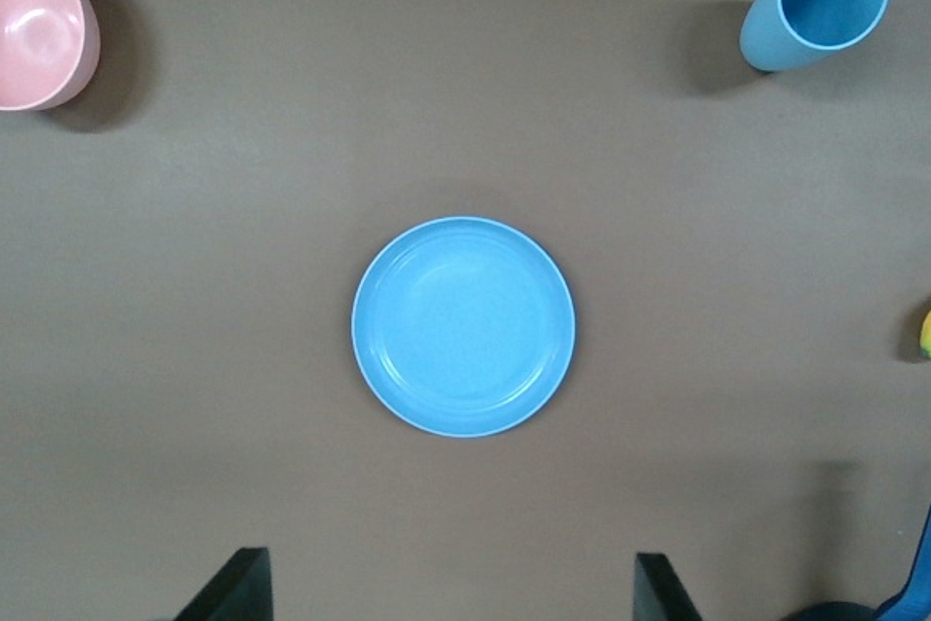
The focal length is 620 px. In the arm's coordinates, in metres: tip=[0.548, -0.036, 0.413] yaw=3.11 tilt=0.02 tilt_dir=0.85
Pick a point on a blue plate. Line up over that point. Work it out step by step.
Blue plate: pixel (465, 324)
Going straight down, the gripper lands at: (489, 348)
Offset right in the picture ≈ -0.022 m
Offset up in the picture ≈ 0.022 m
Picture right, in the arm's axes = (cos(yaw), sin(yaw)) = (cos(3.11), sin(3.11)) = (-1.000, 0.032)
Picture up, in the arm's axes = (-sin(yaw), cos(yaw)) = (-0.032, -1.000)
Move = offset right × picture right + offset up × picture up = -0.022 × (-1.000, 0.032) + 0.022 × (-0.032, -1.000) = (0.021, -0.023) m
Goal = tip + move = (0.548, -0.036) + (0.021, -0.023) = (0.569, -0.059) m
Length of the move = √(0.021² + (-0.023)²) = 0.031 m
Lined up before moving (within 0.02 m)? 0.031 ≥ 0.02, so no
